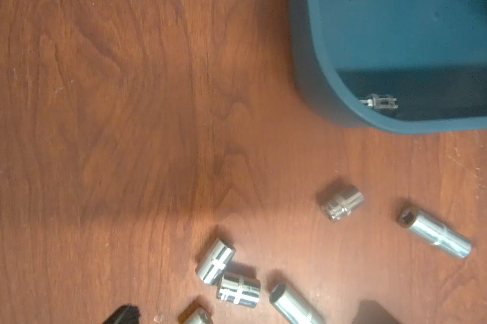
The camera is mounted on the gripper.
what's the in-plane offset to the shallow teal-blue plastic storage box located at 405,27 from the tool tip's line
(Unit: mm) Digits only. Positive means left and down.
[-112, -83]
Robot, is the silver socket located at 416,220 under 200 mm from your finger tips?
Yes
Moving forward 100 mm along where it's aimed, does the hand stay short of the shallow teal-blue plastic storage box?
Yes
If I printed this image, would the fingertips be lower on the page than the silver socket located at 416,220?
Yes
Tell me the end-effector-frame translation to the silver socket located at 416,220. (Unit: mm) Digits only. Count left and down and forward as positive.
[-114, 29, 82]
